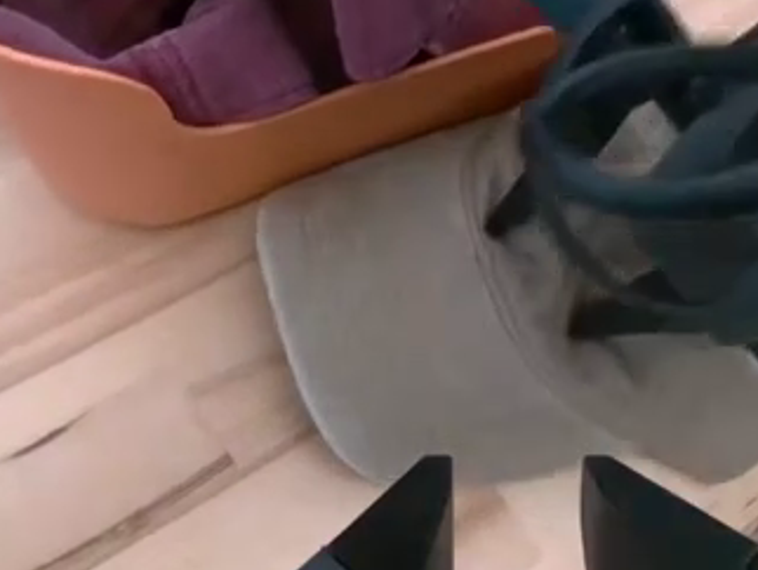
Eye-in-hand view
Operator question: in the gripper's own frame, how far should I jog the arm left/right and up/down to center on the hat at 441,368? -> left by 14 mm, then down by 35 mm
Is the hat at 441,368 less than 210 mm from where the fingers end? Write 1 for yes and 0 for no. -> 1
